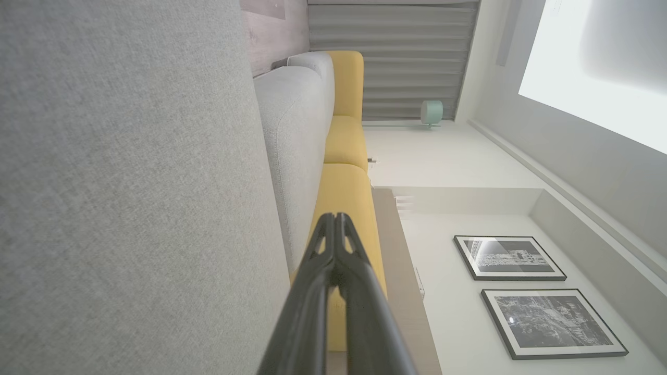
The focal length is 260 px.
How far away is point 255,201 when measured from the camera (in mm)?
341

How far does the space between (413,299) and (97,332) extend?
1293 mm

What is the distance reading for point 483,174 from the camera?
2363 mm

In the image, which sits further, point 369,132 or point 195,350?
point 369,132

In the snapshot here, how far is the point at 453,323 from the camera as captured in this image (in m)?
1.414

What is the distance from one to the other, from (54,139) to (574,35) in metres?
3.174

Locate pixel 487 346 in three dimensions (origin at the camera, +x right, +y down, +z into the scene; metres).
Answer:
(0.808, 0.778, 1.298)

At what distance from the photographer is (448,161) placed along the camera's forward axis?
2.615 m

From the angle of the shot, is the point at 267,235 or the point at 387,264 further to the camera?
the point at 387,264

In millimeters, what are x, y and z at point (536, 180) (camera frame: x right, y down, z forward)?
(1835, -158, 2247)

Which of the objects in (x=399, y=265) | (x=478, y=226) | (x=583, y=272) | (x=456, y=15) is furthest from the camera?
(x=456, y=15)

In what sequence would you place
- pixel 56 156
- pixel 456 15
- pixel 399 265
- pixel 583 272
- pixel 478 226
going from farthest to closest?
pixel 456 15 > pixel 478 226 > pixel 583 272 > pixel 399 265 > pixel 56 156

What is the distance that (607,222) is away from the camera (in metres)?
1.637

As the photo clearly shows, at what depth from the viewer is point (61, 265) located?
0.110 meters

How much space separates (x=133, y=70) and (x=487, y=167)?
9.374 ft

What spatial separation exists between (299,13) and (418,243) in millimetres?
2596

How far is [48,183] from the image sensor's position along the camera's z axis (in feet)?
0.341

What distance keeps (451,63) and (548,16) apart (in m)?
1.215

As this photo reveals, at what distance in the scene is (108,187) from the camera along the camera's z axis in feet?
0.434

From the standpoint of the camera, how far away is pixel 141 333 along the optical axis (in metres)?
0.155

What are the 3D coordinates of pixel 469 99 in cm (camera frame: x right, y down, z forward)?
(192.1, -139.3, 353.8)

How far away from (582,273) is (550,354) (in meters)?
0.816
